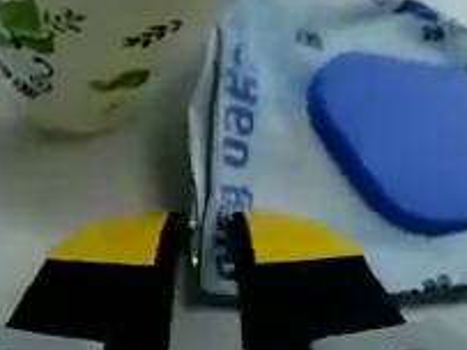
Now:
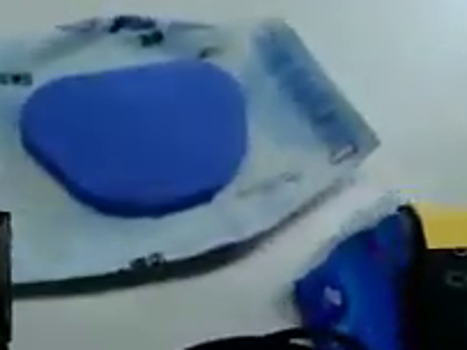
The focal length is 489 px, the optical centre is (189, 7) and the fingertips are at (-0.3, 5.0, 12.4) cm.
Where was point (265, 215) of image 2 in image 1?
out of view
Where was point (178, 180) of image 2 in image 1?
[457, 199]
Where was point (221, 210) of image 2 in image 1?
out of view
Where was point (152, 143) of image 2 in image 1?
[439, 151]
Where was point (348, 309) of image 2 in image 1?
out of view
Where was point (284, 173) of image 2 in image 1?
out of view
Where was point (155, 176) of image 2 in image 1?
[439, 189]
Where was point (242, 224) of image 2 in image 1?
out of view
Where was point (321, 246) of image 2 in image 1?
out of view
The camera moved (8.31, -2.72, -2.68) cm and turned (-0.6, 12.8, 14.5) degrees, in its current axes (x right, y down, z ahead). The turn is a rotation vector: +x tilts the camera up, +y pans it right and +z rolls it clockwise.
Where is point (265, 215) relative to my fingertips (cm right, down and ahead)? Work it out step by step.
In image 1: out of view, so can't triangulate
Estimated depth ~ 19.7 cm
Right of the camera ~ 3.3 cm
Down from the camera ~ 9.0 cm
Offset = (right, down, depth) - fingertips = (3.3, 9.0, 19.7) - (-0.3, 5.0, 12.4) = (3.6, 4.0, 7.3) cm
Would the fingertips close on that exact spot? no
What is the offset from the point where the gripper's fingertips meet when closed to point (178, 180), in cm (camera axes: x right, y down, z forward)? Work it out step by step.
In image 1: (457, 199)
Lens distortion: too large to triangulate
Estimated depth ~ 19.9 cm
Right of the camera ~ -0.5 cm
Down from the camera ~ 7.4 cm
Offset = (right, down, depth) - fingertips = (-0.5, 7.4, 19.9) - (-0.3, 5.0, 12.4) = (-0.2, 2.4, 7.5) cm
Would the fingertips close on that exact spot? no
